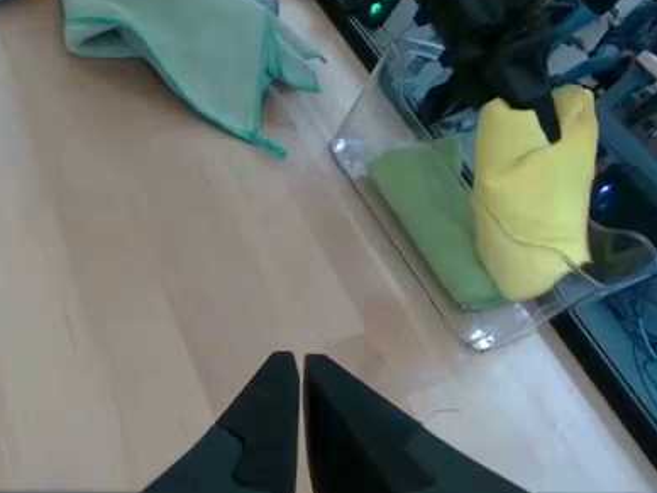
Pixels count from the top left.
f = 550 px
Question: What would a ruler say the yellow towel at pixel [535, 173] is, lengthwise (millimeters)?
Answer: 134 millimeters

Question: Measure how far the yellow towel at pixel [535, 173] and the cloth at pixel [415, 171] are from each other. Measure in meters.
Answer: 0.108 meters

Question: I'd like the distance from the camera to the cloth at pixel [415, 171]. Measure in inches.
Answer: 19.1 inches

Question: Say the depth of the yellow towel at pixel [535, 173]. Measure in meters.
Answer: 0.400 meters

